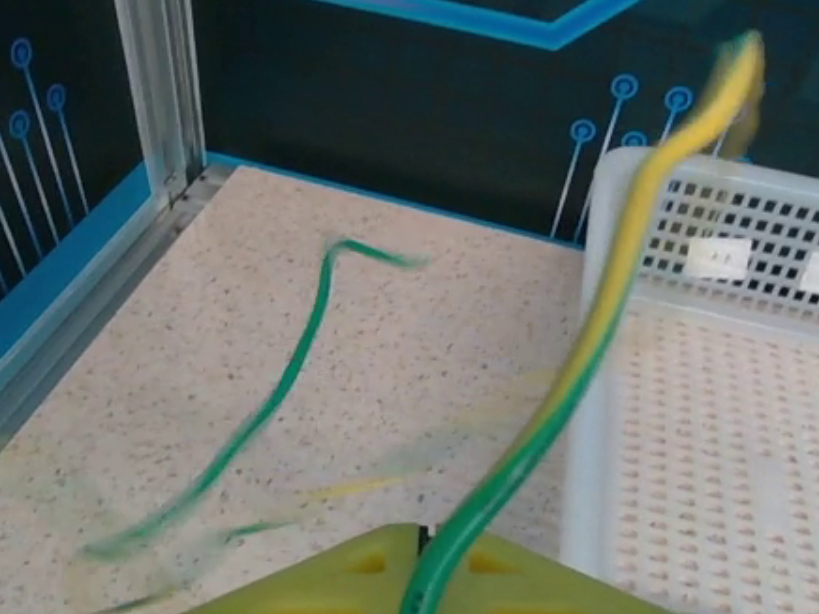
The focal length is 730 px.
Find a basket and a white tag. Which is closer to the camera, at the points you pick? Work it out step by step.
Basket: pixel (795, 451), depth: about 43.3 cm
White tag: pixel (714, 258), depth: about 49.2 cm
Compare the depths: 43.3 < 49.2
Closer: basket
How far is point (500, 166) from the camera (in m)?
0.560
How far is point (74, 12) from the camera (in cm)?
47.1
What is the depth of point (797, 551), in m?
0.385
